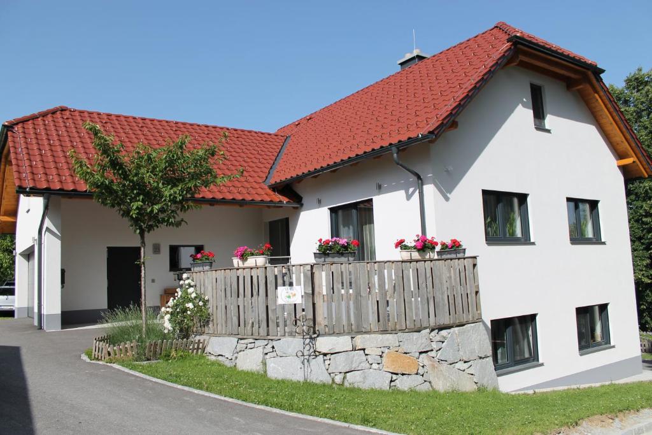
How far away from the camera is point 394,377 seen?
29.2 feet

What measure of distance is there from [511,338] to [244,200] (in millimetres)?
7566

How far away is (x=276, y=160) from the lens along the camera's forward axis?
17453 millimetres

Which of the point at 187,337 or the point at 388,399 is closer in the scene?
the point at 388,399

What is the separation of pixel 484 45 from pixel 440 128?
4.50 meters

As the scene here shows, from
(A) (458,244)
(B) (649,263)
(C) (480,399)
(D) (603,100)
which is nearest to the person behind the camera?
(C) (480,399)

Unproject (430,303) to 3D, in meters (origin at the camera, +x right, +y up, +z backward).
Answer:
(1.84, -1.51, -9.48)

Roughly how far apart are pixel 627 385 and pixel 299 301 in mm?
8357

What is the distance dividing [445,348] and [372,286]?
66.8 inches

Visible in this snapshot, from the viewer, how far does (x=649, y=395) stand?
390 inches

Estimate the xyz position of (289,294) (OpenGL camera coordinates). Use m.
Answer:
(-0.63, -1.32, -9.23)

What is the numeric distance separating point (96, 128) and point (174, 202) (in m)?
1.91

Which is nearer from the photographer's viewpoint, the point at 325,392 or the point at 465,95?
the point at 325,392

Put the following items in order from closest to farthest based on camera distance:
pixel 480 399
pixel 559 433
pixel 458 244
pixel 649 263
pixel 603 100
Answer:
1. pixel 559 433
2. pixel 480 399
3. pixel 458 244
4. pixel 603 100
5. pixel 649 263

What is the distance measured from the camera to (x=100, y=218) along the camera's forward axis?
48.5 feet

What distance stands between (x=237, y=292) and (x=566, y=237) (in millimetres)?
8512

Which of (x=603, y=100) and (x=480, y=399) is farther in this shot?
(x=603, y=100)

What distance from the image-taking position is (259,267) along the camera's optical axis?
970 centimetres

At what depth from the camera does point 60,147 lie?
14156 mm

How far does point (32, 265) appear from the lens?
20.1 metres

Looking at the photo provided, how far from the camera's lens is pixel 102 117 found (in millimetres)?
16734

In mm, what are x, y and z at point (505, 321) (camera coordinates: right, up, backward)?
(3971, -2299, -11930)

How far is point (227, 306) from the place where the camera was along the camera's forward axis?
10.1 metres
